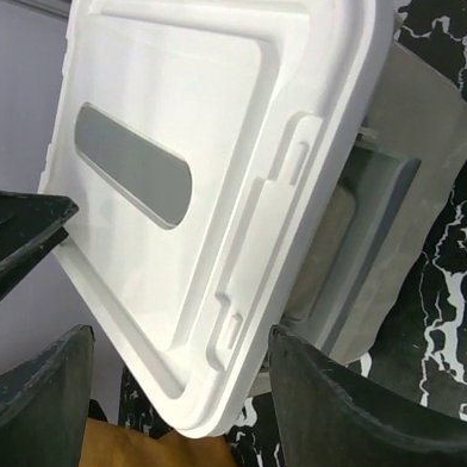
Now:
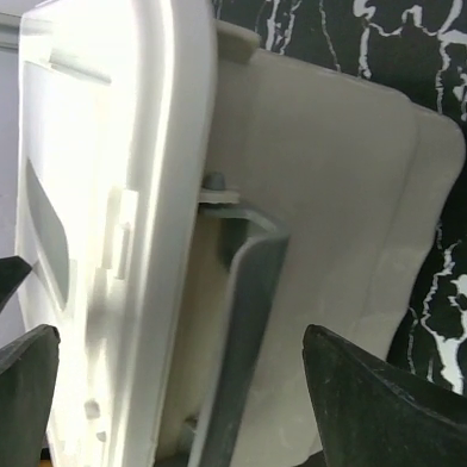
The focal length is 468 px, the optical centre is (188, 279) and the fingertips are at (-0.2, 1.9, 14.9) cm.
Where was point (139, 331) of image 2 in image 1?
[296, 227]
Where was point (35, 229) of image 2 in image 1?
[99, 170]
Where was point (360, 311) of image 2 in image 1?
[399, 246]
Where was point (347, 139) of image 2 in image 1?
[426, 108]
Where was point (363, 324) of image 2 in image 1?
[397, 259]
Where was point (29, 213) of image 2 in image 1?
[79, 158]
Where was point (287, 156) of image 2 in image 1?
[394, 113]
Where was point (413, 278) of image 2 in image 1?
[429, 228]
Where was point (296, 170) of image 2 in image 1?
[396, 125]
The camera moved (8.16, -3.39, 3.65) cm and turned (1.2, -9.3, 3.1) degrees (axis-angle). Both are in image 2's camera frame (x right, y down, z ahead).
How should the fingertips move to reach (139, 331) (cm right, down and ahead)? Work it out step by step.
Same point in image 1: (296, 227)
Lens distortion: small
With the camera's turn undone = (296, 227) rotated by (-1.2, 9.3, -3.1) degrees = (377, 226)
Shift in x = 377 - 139 = 238 px
Pixels from centre = 377 - 188 = 189 px
Depth = (focal length * move right - pixels from centre * move ahead) / shift = (468 * 8.16 - 189 * 3.65) / 238 = (3818.88 - 689.85) / 238 = 3129.03 / 238 = 13.1 cm
Right of the camera = (x - centre x) * depth / focal length = (139 - 188) * 13.1 / 468 = -1.4 cm
Down from the camera = (y - centre y) * depth / focal length = (331 - 279) * 13.1 / 468 = 1.5 cm
Offset = (right, down, depth) - fingertips = (-1.4, 1.5, 13.1) - (-0.2, 1.9, 14.9) = (-1.2, -0.4, -1.8) cm
Is that point where the fingertips would close? maybe
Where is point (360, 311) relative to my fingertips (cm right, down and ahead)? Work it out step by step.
Same point in image 1: (399, 246)
Lens distortion: small
With the camera's turn undone = (399, 246) rotated by (-1.2, 9.3, -3.1) degrees = (496, 239)
Shift in x = 496 - 360 = 136 px
Pixels from centre = 496 - 188 = 308 px
Depth = (focal length * move right - pixels from centre * move ahead) / shift = (468 * 8.16 - 308 * 3.65) / 136 = (3818.88 - 1124.2) / 136 = 2694.68 / 136 = 19.8 cm
Right of the camera = (x - centre x) * depth / focal length = (360 - 188) * 19.8 / 468 = 7.3 cm
Down from the camera = (y - centre y) * depth / focal length = (311 - 279) * 19.8 / 468 = 1.4 cm
Offset = (right, down, depth) - fingertips = (7.3, 1.4, 19.8) - (-0.2, 1.9, 14.9) = (7.5, -0.5, 4.9) cm
Is that point where the fingertips would close? no
